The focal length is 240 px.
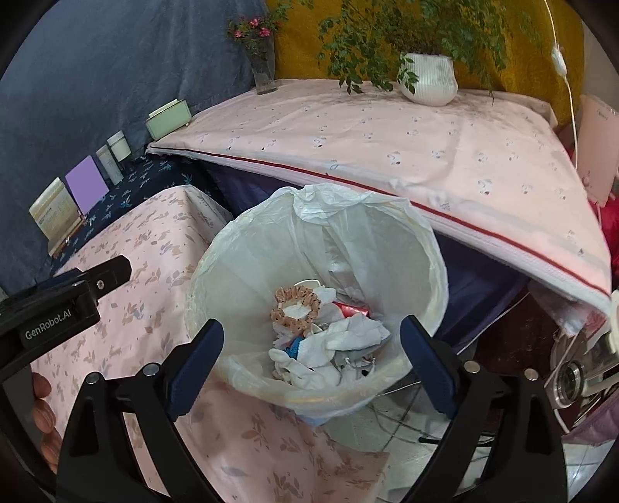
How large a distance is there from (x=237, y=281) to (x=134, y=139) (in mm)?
987

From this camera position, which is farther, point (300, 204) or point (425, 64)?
point (425, 64)

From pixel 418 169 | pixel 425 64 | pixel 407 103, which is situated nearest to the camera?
pixel 418 169

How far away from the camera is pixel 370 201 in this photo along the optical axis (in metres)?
0.26

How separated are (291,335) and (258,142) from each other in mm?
325

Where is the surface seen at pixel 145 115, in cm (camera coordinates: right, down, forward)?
(-72.4, -59.9, 73.2)

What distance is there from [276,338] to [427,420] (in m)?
0.73

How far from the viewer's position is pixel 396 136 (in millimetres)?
336

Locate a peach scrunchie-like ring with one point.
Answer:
(296, 309)

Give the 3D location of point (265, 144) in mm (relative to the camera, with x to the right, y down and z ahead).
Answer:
(-76, -180, 369)

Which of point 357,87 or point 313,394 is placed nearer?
point 313,394

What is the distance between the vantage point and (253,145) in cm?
38.1

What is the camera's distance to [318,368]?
287 mm

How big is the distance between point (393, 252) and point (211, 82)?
1150 mm

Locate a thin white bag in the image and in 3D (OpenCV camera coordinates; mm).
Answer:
(348, 208), at (46, -51, 280)

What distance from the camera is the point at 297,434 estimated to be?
0.690 feet

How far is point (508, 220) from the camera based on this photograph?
0.584 ft

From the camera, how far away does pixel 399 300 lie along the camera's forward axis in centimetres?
29.5

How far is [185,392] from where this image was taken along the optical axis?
0.07 m
